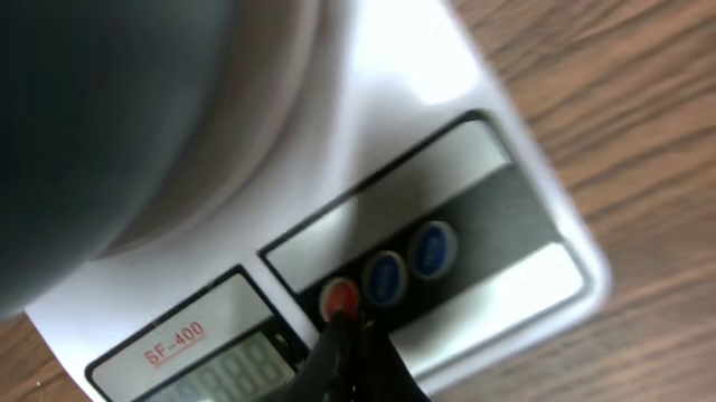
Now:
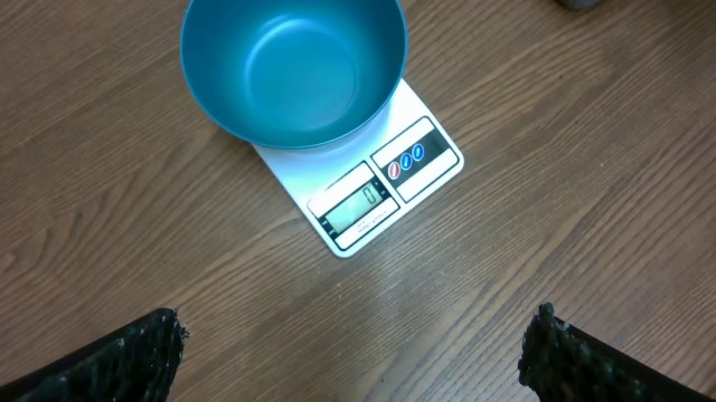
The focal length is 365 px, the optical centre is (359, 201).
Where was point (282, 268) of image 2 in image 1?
out of view
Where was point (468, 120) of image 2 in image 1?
[656, 106]
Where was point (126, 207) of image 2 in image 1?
out of view
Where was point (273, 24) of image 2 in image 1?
out of view
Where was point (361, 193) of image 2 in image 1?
[237, 357]
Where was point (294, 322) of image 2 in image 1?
out of view
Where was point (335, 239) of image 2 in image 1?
out of view
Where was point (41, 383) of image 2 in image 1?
on the gripper
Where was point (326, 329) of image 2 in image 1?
out of view
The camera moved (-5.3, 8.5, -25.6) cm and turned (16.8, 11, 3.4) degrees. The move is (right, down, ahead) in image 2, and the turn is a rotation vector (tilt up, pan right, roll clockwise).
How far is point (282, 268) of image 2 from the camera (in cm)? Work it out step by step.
Same point in image 1: out of view, so can't triangulate
Depth by eye: about 34.4 cm
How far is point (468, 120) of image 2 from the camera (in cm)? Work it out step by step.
Same point in image 1: (656, 106)
Lens distortion: small
Corrected for the turn = (656, 106) rotated by (-16.8, -11, -3.4) degrees = (544, 207)
Shift in y = 207 - 120 = 87 px
Pixels from centre = 207 - 201 = 6 px
Depth = (focal length * move down - pixels from centre * move ahead) / shift = (365 * 8.5 - 6 * (-25.6)) / 87 = (3102.5 - (-153.6)) / 87 = 3256.1 / 87 = 37.4 cm
